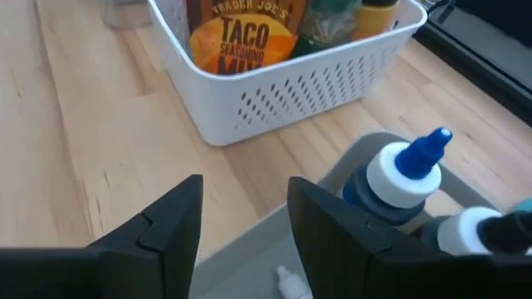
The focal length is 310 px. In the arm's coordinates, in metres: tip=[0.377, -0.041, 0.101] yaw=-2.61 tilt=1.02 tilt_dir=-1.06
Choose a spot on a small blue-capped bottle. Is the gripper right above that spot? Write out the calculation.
Small blue-capped bottle: at (389, 187)
Going straight down, the gripper lands at: (235, 264)
Gap right in the picture ~ 0.065 m
Gap up in the picture ~ 0.014 m
Picture right, in the arm's axes = (cos(yaw), sin(yaw)) = (cos(-2.61), sin(-2.61)) = (-0.862, -0.507)
Picture up, in the arm's axes = (-sin(yaw), cos(yaw)) = (0.507, -0.862)
Move = gap right * picture right + gap up * picture up = 0.065 * (-0.862, -0.507) + 0.014 * (0.507, -0.862) = (-0.049, -0.045) m
Goal = tip + move = (0.377, -0.041) + (-0.049, -0.045) = (0.328, -0.086) m
Length of the move = sqrt((-0.049)**2 + (-0.045)**2) = 0.067 m
Lined up (within 0.02 m)? 0.067 >= 0.02, so no
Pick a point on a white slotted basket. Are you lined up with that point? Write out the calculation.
White slotted basket: at (242, 104)
Going straight down, the gripper lands at: (235, 264)
Gap right in the picture ~ 0.005 m
Gap up in the picture ~ 0.092 m
Picture right, in the arm's axes = (cos(yaw), sin(yaw)) = (cos(-2.61), sin(-2.61)) = (-0.862, -0.507)
Picture up, in the arm's axes = (-sin(yaw), cos(yaw)) = (0.507, -0.862)
Move = gap right * picture right + gap up * picture up = 0.005 * (-0.862, -0.507) + 0.092 * (0.507, -0.862) = (0.042, -0.082) m
Goal = tip + move = (0.377, -0.041) + (0.042, -0.082) = (0.419, -0.123) m
Length of the move = sqrt(0.042**2 + (-0.082)**2) = 0.092 m
Lined up (within 0.02 m)? 0.092 >= 0.02, so no
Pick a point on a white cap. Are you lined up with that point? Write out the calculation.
White cap: at (294, 289)
Going straight down, the gripper lands at: (235, 264)
Gap right in the picture ~ 0.035 m
Gap up in the picture ~ -0.012 m
Picture right, in the arm's axes = (cos(yaw), sin(yaw)) = (cos(-2.61), sin(-2.61)) = (-0.862, -0.507)
Picture up, in the arm's axes = (-sin(yaw), cos(yaw)) = (0.507, -0.862)
Move = gap right * picture right + gap up * picture up = 0.035 * (-0.862, -0.507) + (-0.012) * (0.507, -0.862) = (-0.036, -0.007) m
Goal = tip + move = (0.377, -0.041) + (-0.036, -0.007) = (0.341, -0.048) m
Length of the move = sqrt((-0.036)**2 + (-0.007)**2) = 0.037 m
Lined up (within 0.02 m)? 0.037 >= 0.02, so no
